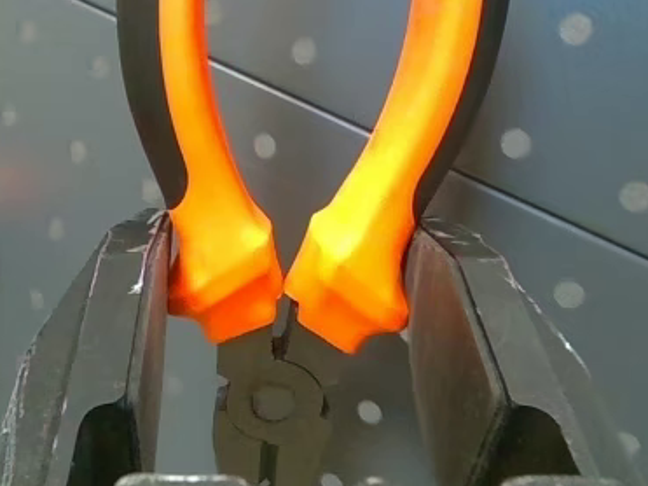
Ranking the spot at x=482, y=479 and the spot at x=568, y=18 by depth, the farther comes out as the spot at x=568, y=18.
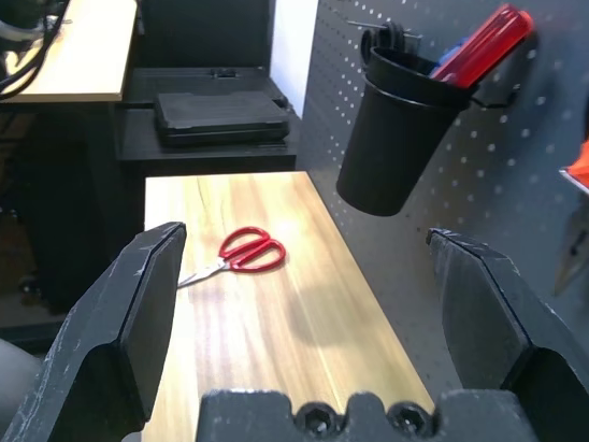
Ranking the spot at x=164, y=409 and the spot at x=383, y=228 by depth, the farther comes out as the spot at x=383, y=228.
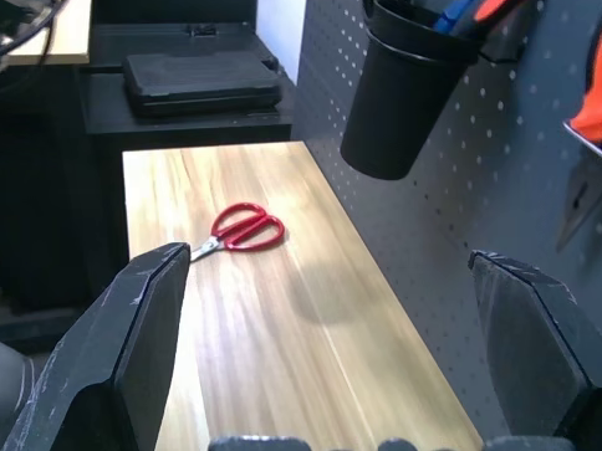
Ranking the spot at x=486, y=302 and the spot at x=13, y=415 by depth, the farther comes out as the spot at x=13, y=415.
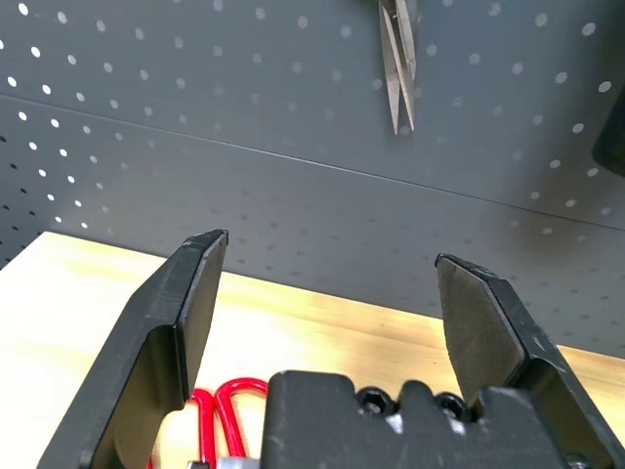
Ranking the spot at x=35, y=303 and the spot at x=444, y=173 by depth, the farther comes out as the spot at x=35, y=303.
